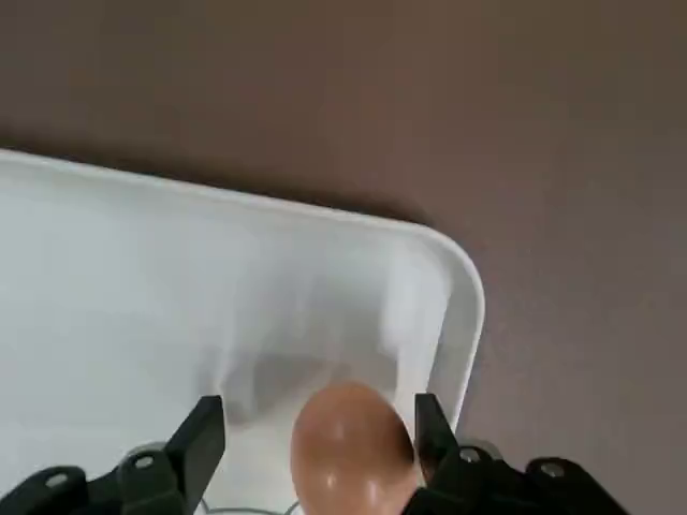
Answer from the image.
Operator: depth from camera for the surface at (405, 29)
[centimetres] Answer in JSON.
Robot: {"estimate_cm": 15}
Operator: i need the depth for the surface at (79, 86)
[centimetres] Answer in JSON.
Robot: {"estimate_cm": 14}
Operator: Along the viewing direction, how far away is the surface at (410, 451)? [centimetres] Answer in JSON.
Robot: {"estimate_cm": 14}
